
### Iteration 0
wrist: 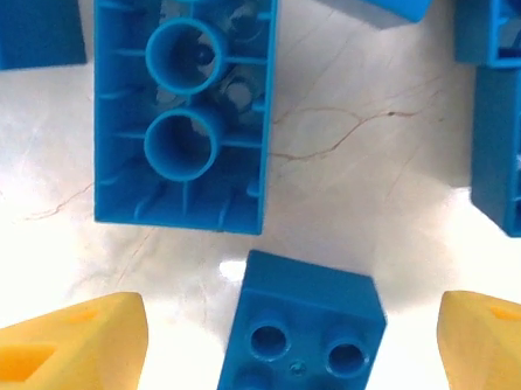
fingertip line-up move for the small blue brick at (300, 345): Right by 0.2 cm, down by 0.8 cm

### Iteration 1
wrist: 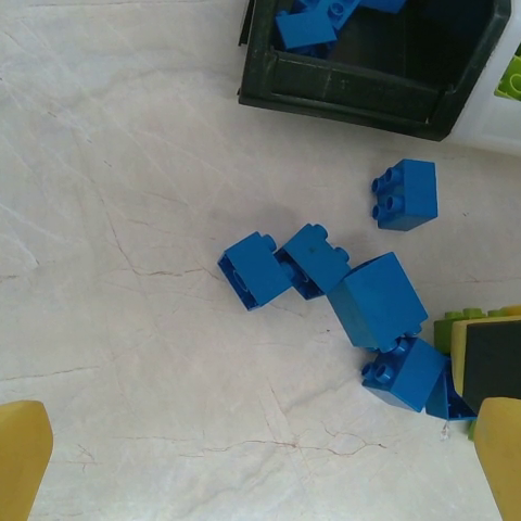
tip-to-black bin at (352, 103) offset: Right by 4.9 cm, up by 4.9 cm, forward by 17.2 cm
